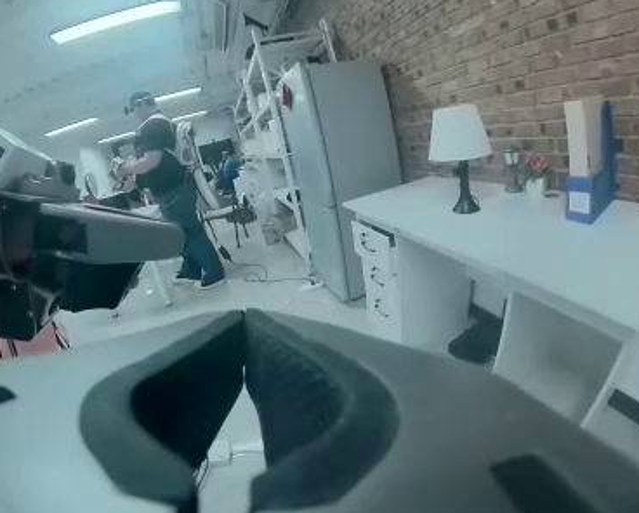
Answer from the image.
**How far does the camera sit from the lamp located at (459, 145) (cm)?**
roughly 76.8 centimeters

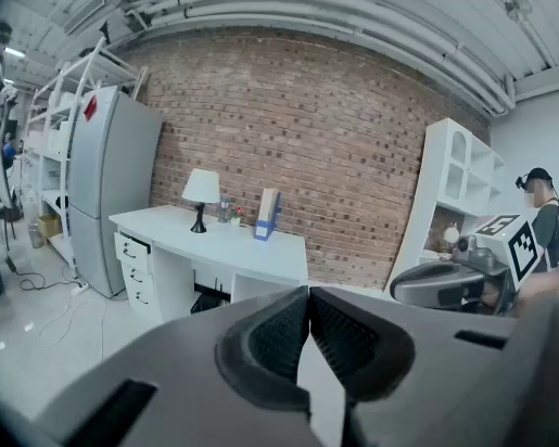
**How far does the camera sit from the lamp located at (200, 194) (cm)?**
roughly 83.0 centimeters

